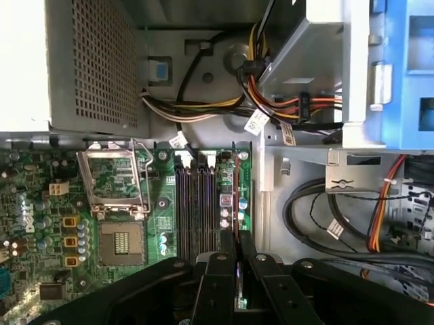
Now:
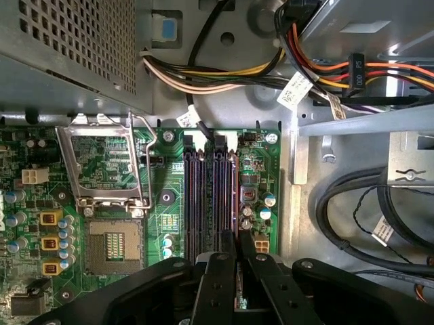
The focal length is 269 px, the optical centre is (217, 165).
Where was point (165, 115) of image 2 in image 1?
[160, 138]
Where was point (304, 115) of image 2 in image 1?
[269, 136]
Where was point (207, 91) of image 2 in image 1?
[193, 120]
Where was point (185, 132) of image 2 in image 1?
[175, 152]
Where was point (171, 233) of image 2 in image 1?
[166, 232]
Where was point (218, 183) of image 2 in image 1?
[202, 192]
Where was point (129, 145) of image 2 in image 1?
[132, 164]
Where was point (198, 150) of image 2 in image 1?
[185, 167]
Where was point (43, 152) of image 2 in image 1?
[64, 169]
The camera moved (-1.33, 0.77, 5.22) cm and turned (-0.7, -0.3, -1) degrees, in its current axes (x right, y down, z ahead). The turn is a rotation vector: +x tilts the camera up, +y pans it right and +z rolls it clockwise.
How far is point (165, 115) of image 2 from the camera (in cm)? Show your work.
Match in image 1: (160, 138)
Lens distortion: small
Without the rotation = (160, 138) rotated by (0.7, 0.3, 1) degrees = (162, 134)
Parallax in y = 134 − 115 = 19 px
Pixels from centre = 134 − 165 = -31 px
Depth = (focal length × move down − pixels from centre × move ahead) ÷ parallax = (269 × 0.77 − (-31) × 5.22) ÷ 19 = (207.13 − (-161.82)) ÷ 19 = 368.95 ÷ 19 = 19.4 cm
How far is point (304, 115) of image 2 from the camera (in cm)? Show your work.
Match in image 1: (269, 136)
Lens distortion: small
Without the rotation = (269, 136) rotated by (0.7, 0.3, 1) degrees = (271, 134)
Parallax in x = 271 − 304 = -33 px
Pixels from centre = 271 − 217 = 54 px
Depth = (focal length × move right − pixels from centre × move ahead) ÷ parallax = (269 × (-1.33) − 54 × 5.22) ÷ (-33) = (-357.77 − 281.88) ÷ (-33) = -639.65 ÷ (-33) = 19.4 cm
